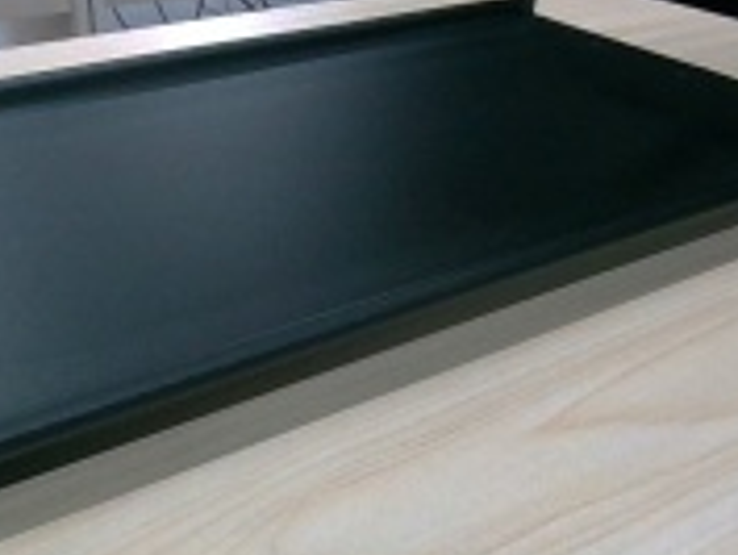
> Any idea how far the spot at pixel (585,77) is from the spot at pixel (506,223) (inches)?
5.6 inches
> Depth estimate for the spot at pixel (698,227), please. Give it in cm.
26.9 centimetres
